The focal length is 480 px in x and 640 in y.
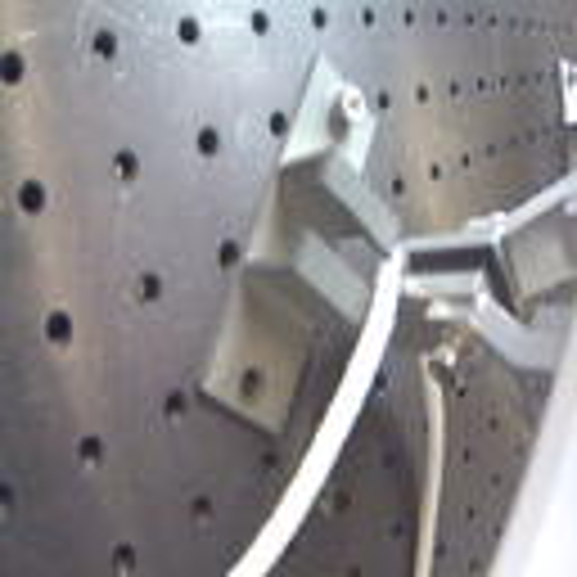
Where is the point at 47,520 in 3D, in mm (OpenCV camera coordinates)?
(-60, 42, 100)

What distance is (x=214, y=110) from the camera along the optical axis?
126 mm

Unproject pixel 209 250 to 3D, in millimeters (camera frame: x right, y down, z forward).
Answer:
(-22, -8, 127)

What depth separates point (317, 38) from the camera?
0.148 metres

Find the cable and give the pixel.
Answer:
(340, 430)

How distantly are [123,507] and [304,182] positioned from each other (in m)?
0.080

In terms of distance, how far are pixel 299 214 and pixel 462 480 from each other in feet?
0.423

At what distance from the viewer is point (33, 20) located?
96mm

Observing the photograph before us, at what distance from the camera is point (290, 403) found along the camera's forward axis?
0.471ft

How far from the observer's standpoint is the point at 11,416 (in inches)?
3.76

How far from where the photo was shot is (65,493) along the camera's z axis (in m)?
0.103

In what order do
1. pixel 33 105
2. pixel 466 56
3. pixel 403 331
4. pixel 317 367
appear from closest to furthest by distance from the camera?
pixel 33 105 → pixel 403 331 → pixel 317 367 → pixel 466 56

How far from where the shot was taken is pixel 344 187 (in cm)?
11.8

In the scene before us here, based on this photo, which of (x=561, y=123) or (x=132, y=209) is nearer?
(x=132, y=209)

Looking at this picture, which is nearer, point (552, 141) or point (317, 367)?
point (317, 367)

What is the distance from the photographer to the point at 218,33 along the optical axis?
12.6 centimetres

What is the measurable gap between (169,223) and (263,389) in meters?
0.044

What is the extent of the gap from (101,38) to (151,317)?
5.7cm
